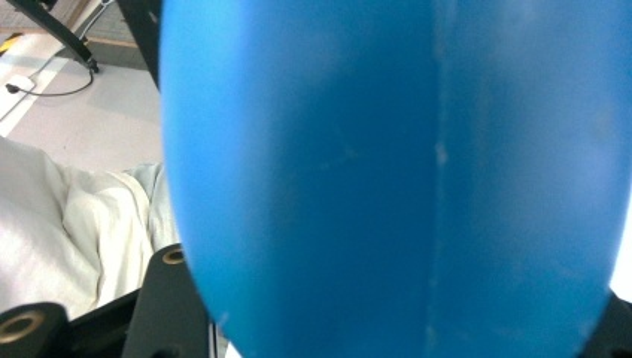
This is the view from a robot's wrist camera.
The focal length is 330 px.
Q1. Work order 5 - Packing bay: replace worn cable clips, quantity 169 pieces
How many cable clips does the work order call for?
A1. The work order calls for 169 pieces.

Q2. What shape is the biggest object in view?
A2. Rounded, with curved sides

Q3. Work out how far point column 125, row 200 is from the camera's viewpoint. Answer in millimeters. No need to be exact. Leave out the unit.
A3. 415

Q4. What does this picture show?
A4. A large, smooth blue object fills most of the view, with black gripper parts at the lower edges, pale cloth on the left and a light floor with cables behind.

